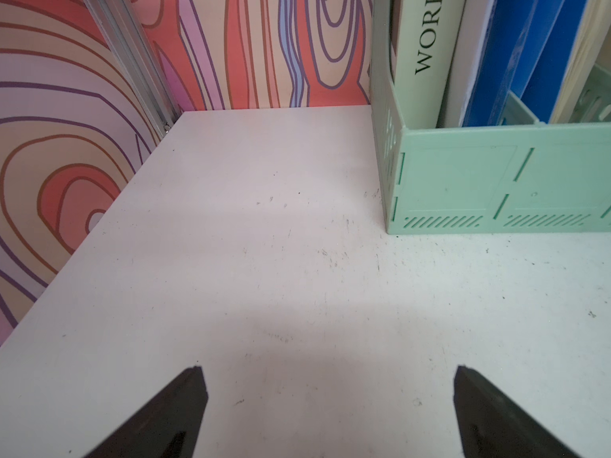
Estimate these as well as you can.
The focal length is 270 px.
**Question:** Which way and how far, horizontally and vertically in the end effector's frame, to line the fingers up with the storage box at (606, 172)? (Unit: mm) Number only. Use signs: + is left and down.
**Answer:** -181, -44

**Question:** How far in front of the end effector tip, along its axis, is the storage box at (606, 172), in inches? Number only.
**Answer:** 4.2

